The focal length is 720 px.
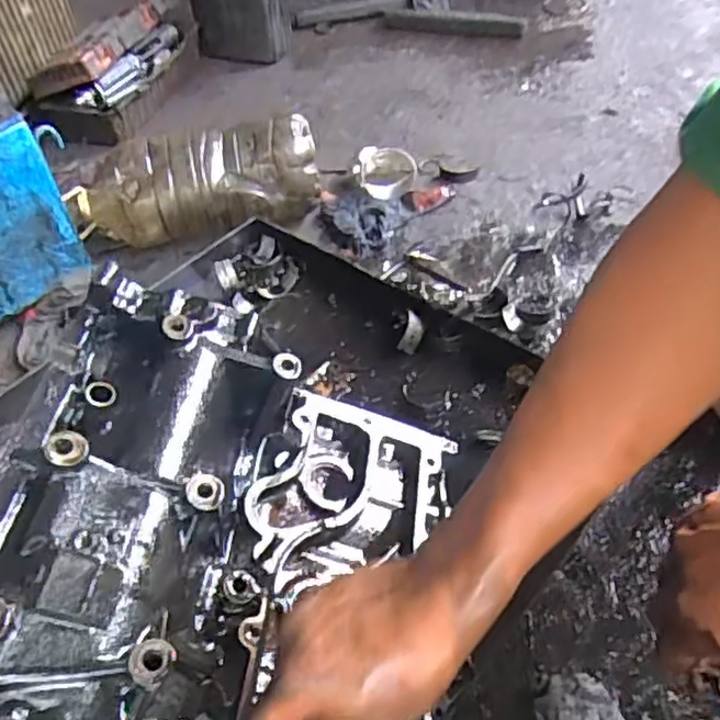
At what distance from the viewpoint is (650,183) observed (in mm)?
1253

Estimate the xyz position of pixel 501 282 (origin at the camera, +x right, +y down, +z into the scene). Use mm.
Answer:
(216, -118, 1096)

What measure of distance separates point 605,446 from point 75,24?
1.824m

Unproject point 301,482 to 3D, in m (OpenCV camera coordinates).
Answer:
(-0.047, 0.099, 0.579)

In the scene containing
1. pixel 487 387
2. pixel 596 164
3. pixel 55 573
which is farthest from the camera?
pixel 596 164

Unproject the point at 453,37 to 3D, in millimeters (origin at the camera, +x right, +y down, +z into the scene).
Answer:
(221, -757, 1683)

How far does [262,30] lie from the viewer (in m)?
1.698

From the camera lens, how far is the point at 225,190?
44.37 inches

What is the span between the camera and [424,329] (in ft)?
3.236

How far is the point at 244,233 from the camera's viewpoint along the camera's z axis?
45.41 inches

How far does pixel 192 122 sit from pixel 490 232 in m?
0.769

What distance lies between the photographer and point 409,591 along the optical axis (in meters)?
0.350

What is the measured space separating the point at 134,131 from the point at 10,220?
58.5cm

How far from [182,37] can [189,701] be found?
1675 millimetres

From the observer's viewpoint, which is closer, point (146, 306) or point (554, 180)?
point (146, 306)

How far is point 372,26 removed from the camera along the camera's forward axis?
177.5 cm

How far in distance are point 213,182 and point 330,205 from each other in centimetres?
22.0

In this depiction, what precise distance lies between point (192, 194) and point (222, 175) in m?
0.056

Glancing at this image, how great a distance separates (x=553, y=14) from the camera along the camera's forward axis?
1.744 m

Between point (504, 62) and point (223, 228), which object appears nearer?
point (223, 228)

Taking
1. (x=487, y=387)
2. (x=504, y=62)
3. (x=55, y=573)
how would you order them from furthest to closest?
(x=504, y=62)
(x=487, y=387)
(x=55, y=573)

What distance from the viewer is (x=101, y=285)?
506 mm

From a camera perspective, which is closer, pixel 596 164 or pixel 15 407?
pixel 15 407
